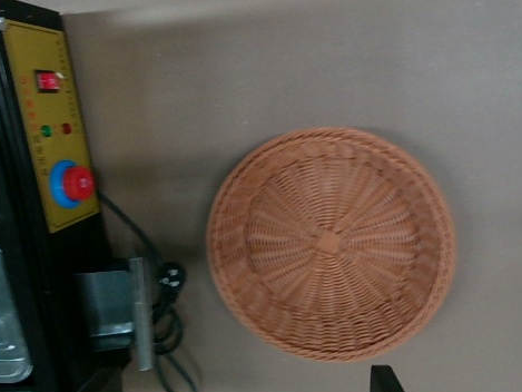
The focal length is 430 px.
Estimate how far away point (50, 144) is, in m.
0.488
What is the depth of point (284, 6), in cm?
50.0
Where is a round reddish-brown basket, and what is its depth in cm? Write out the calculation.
Position in the image: (332, 234)
Opposite edges: (208, 244), (454, 244)
Size in the image = 454 - 208 = 246 px
Actual size ~ 28.9 cm
Distance = focal length * actual size / size in the image = 430 * 28.9 / 246 = 50.5 cm
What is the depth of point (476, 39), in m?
0.484
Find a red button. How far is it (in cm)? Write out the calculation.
Position in the image: (77, 183)
Opposite edges: (76, 166), (79, 199)
Size in the image = sqrt((79 - 76)**2 + (199 - 166)**2) = 33 px
Actual size ~ 4.0 cm
Distance = focal length * actual size / size in the image = 430 * 4.0 / 33 = 52.1 cm
